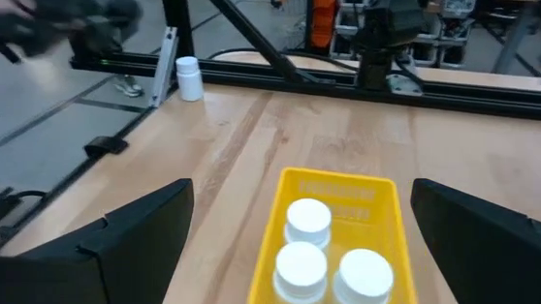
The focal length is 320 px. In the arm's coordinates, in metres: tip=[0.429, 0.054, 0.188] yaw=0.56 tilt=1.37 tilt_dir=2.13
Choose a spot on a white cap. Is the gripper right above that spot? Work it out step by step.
White cap: at (309, 214)
Where the gripper would land: below the image
Offset right in the image ≈ 0.019 m
Offset up in the image ≈ 0.099 m
Image right, in the arm's axes = (cos(yaw), sin(yaw)) = (cos(0.56), sin(0.56)) = (0.847, 0.531)
Image up, in the arm's axes = (-sin(yaw), cos(yaw)) = (-0.531, 0.847)
Move = offset right × image right + offset up × image up = 0.019 × (0.847, 0.531) + 0.099 × (-0.531, 0.847) = (-0.036, 0.094) m
Target = tip + move = (0.429, 0.054) + (-0.036, 0.094) = (0.393, 0.148) m
Length of the move = √((-0.036)² + 0.094²) = 0.101 m
Lined up (within 0.02 m)? 0.101 ≥ 0.02, so no
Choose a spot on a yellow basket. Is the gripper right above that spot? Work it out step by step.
Yellow basket: at (361, 197)
Where the gripper would land: below the image
Offset right in the image ≈ 0.079 m
Offset up in the image ≈ 0.154 m
Image right, in the arm's axes = (cos(yaw), sin(yaw)) = (cos(0.56), sin(0.56)) = (0.847, 0.531)
Image up, in the arm's axes = (-sin(yaw), cos(yaw)) = (-0.531, 0.847)
Move = offset right × image right + offset up × image up = 0.079 × (0.847, 0.531) + 0.154 × (-0.531, 0.847) = (-0.015, 0.172) m
Target = tip + move = (0.429, 0.054) + (-0.015, 0.172) = (0.414, 0.226) m
Length of the move = √((-0.015)² + 0.172²) = 0.173 m
Lined up (within 0.02 m)? 0.173 ≥ 0.02, so no
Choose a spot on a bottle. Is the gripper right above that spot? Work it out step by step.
Bottle: at (363, 281)
Where the gripper would land: below the image
Offset right in the image ≈ 0.049 m
Offset up in the image ≈ 0.042 m
Image right, in the arm's axes = (cos(yaw), sin(yaw)) = (cos(0.56), sin(0.56)) = (0.847, 0.531)
Image up, in the arm's axes = (-sin(yaw), cos(yaw)) = (-0.531, 0.847)
Move = offset right × image right + offset up × image up = 0.049 × (0.847, 0.531) + 0.042 × (-0.531, 0.847) = (0.019, 0.062) m
Target = tip + move = (0.429, 0.054) + (0.019, 0.062) = (0.448, 0.116) m
Length of the move = √(0.019² + 0.062²) = 0.065 m
Lined up (within 0.02 m)? 0.065 ≥ 0.02, so no
